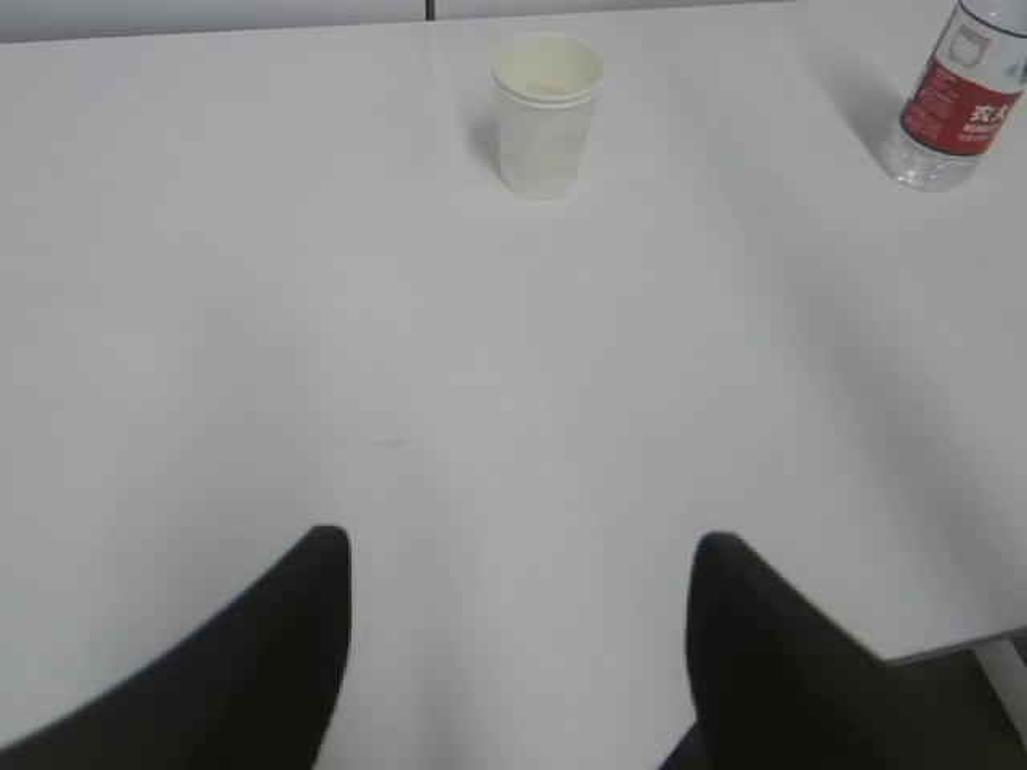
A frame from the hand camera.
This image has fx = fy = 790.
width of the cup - 5.7 cm
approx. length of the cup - 10.1 cm
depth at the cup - 51.9 cm
